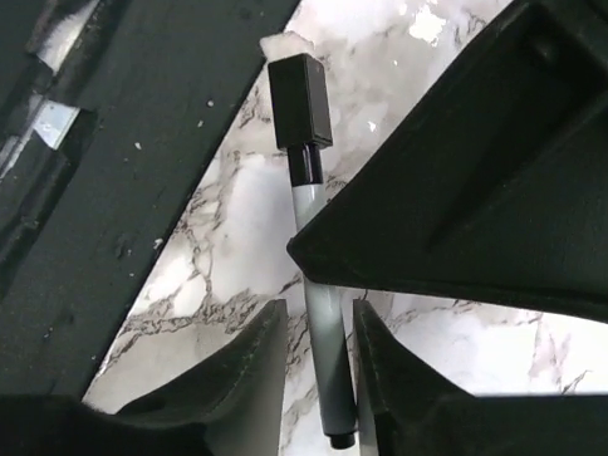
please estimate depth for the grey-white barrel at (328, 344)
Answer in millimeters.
129 mm
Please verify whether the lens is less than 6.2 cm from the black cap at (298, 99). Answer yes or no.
no
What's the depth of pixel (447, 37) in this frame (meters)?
0.210 m
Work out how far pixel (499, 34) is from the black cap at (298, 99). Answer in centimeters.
5.4 cm
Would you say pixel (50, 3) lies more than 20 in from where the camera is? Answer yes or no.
no
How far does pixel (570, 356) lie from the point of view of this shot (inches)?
8.7 in
